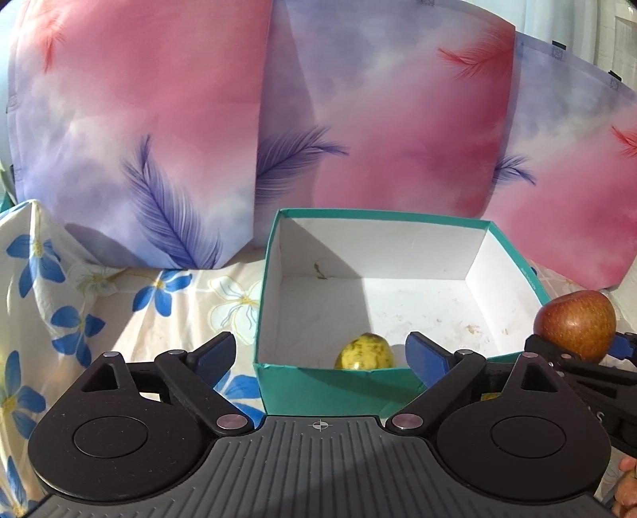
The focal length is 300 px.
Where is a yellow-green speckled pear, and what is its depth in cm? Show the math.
Location: (368, 351)
Edge pixels: (340, 351), (391, 351)
Size in the image = 391 - 340 = 51 px
Actual size ≈ 4.8 cm
Distance = focal length × actual size / size in the image = 300 × 4.8 / 51 = 28.2 cm
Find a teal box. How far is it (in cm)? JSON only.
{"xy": [346, 274], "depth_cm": 41.3}
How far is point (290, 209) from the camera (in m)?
0.34
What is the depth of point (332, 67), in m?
0.32
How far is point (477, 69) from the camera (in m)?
0.32
